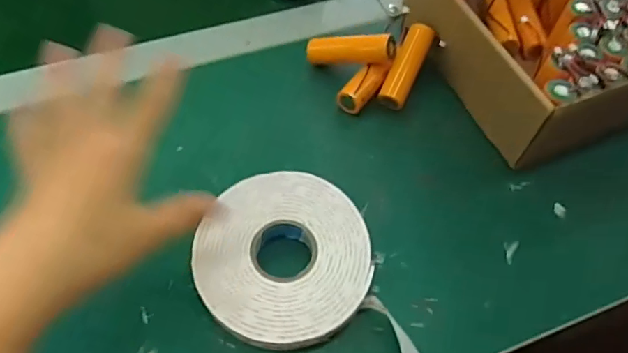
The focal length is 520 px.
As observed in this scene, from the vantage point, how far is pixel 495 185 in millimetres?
404

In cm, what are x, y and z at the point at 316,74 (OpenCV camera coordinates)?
(0.2, -8.6, 44.6)

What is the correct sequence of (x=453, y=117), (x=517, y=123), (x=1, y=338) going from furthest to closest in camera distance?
1. (x=453, y=117)
2. (x=517, y=123)
3. (x=1, y=338)

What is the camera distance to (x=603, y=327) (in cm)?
73.9

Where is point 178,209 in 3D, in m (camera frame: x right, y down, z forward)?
(-0.068, 0.017, 0.264)

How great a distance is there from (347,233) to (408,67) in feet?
0.511

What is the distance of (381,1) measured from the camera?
0.495 m

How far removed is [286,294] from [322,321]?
0.090 feet

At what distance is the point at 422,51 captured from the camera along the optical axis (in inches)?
16.64

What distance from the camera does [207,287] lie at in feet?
1.063

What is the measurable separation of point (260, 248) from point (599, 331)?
2.005 feet

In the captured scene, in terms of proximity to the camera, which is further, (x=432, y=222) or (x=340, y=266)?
(x=432, y=222)

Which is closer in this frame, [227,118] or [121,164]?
[121,164]

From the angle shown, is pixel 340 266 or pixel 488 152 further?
pixel 488 152

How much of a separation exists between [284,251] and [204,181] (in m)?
0.083

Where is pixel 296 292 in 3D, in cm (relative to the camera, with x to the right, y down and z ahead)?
(-1.1, 7.2, 32.6)

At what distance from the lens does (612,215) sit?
17.92 inches

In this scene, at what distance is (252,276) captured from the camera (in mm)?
331

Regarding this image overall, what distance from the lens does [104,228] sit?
0.243m

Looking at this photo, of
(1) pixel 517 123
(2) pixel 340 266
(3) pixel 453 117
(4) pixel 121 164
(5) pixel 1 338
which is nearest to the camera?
(5) pixel 1 338

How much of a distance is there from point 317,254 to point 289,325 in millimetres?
48

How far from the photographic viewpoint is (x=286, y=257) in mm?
359

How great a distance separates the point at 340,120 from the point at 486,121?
0.116 meters
